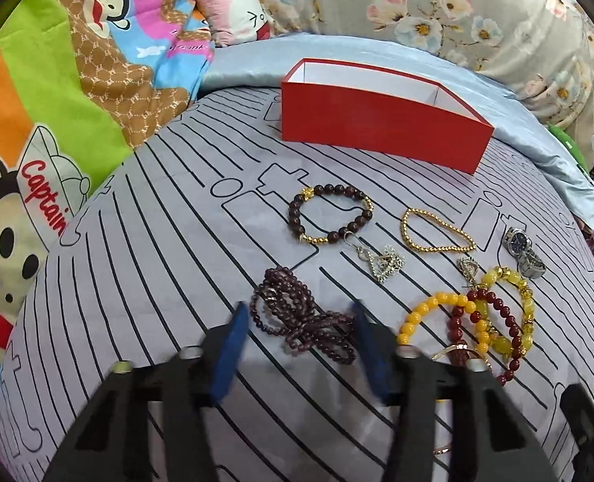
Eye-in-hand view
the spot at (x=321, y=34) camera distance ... 80.0 cm.
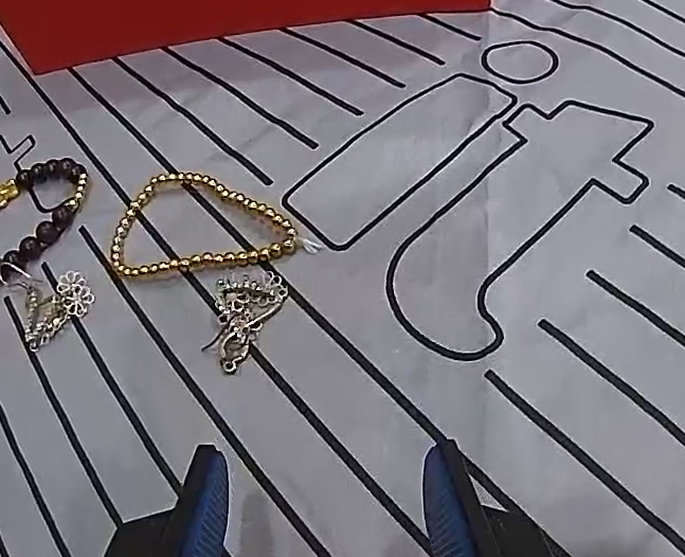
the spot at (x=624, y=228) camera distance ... 16.1 cm.
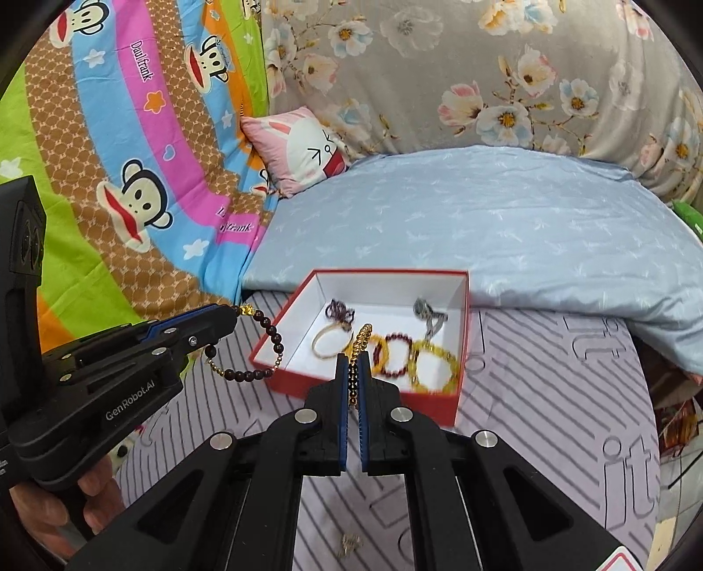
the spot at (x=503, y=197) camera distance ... 55.1 cm.
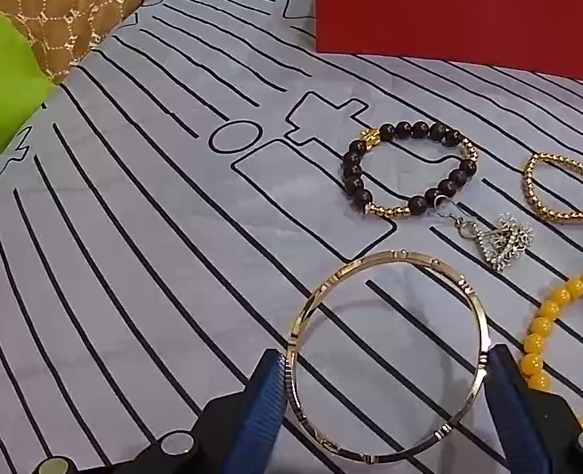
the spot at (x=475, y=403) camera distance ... 12.7 cm.
